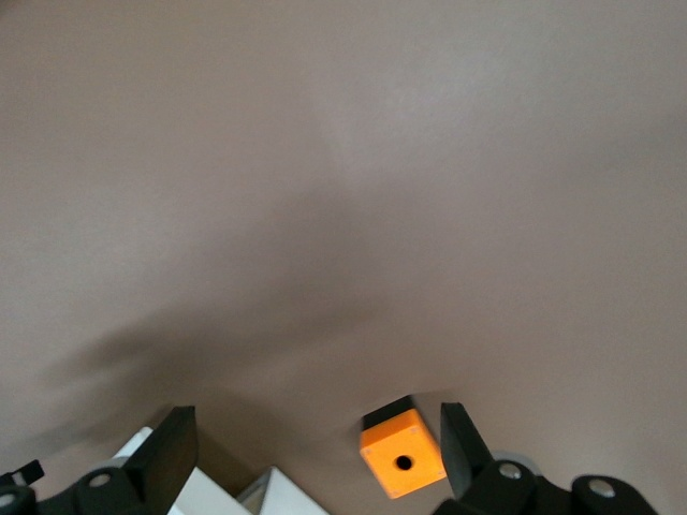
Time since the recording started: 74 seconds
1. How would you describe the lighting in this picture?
Dim, with soft shadows
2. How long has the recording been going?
The recording has been going for 74 seconds.
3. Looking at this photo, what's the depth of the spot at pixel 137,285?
~20 in
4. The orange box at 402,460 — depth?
~19 in
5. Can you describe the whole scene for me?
A plain, greyish-beige surface fills most of the view, with soft dark shadows falling across it. Along the bottom edge are two black gripper fingers, with an orange block with a dark round hole beside the right one. Some white angular pieces also show near the left finger.
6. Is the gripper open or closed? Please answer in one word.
Open
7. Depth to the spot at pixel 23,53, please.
~18 in
